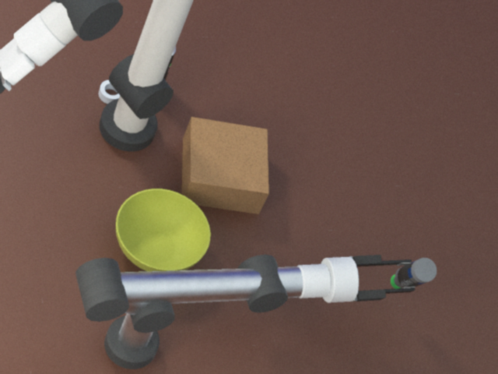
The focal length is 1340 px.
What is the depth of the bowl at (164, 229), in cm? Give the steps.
Physical size ≈ 18.1 cm
Opposite edges: (116, 229), (209, 229)
Size in pixels = 209 − 116 = 93 px
Distance from the camera = focal length × physical size / size in pixels = 1340 × 18.1 / 93 = 260.8 cm
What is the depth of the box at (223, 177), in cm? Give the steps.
Physical size ≈ 17.9 cm
Opposite edges: (219, 208), (232, 123)
Size in pixels = √((232 − 219)² + (208 − 123)²) = 86 px
Distance from the camera = focal length × physical size / size in pixels = 1340 × 17.9 / 86 = 278.9 cm
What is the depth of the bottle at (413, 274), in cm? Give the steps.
Physical size ≈ 4.5 cm
Opposite edges: (408, 263), (418, 285)
Size in pixels = √((418 − 408)² + (285 − 263)²) = 24 px
Distance from the camera = focal length × physical size / size in pixels = 1340 × 4.5 / 24 = 251.2 cm
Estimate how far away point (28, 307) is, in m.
2.482
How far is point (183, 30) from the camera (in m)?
2.976
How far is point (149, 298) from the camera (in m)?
2.306
